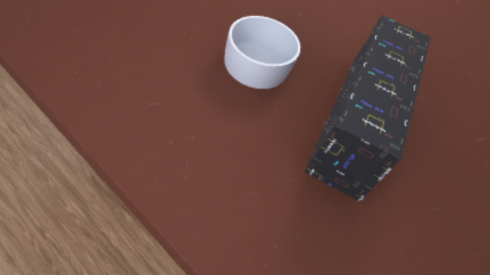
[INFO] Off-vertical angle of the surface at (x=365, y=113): 90 degrees
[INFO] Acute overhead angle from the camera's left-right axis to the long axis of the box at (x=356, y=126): 65 degrees
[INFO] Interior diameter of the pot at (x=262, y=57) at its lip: 10 cm
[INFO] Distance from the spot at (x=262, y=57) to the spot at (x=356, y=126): 23 cm
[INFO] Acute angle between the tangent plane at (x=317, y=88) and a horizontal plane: 0 degrees
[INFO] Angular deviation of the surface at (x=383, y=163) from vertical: 0 degrees
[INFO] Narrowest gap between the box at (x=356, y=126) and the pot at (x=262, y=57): 8 cm
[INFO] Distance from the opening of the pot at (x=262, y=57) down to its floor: 5 cm
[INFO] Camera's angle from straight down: 38 degrees
